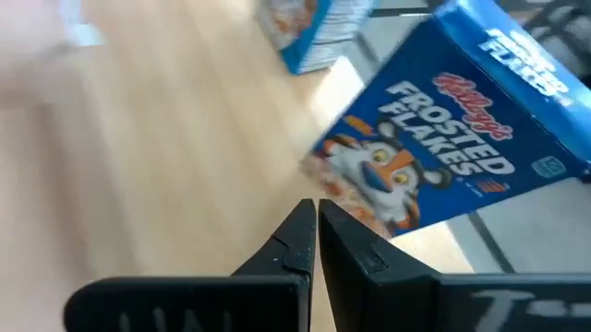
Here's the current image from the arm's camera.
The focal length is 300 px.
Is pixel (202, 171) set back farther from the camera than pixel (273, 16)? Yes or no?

No.

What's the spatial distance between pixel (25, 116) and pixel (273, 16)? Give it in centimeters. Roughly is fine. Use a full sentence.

The distance from pixel (25, 116) to pixel (273, 16) is 19 centimetres.

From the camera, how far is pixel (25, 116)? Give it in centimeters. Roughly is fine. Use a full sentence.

As far as I can tell, pixel (25, 116) is 20 centimetres from the camera.

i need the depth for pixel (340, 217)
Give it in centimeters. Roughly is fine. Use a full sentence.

The picture puts pixel (340, 217) at a depth of 9 centimetres.

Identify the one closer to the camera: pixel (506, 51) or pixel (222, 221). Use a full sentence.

Weighing pixel (506, 51) against pixel (222, 221) for camera distance, the nearer is pixel (506, 51).

